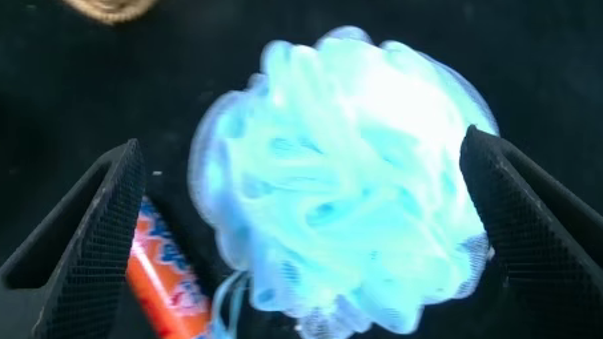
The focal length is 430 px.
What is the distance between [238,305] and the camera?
0.226 metres

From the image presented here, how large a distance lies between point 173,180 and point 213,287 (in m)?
0.063

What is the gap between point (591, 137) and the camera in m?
0.310

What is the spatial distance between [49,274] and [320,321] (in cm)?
12.3

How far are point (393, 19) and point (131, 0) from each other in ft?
0.574

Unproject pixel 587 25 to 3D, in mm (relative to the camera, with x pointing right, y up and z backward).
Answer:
(216, 109, -340)

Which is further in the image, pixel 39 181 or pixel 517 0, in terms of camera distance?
pixel 517 0

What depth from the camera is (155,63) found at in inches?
10.07

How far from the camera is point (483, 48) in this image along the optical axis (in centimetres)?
31.3

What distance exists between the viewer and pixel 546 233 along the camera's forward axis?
0.087 meters

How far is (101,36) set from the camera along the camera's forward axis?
254 mm

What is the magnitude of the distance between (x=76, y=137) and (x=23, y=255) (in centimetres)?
17.8

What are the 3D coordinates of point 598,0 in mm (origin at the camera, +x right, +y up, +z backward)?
(231, 132, -350)

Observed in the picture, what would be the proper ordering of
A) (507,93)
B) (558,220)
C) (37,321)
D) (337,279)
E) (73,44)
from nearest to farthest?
(37,321), (558,220), (337,279), (73,44), (507,93)

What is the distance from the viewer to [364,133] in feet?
0.593

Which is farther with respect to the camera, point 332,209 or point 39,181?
point 39,181

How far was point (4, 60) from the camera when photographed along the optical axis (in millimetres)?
238
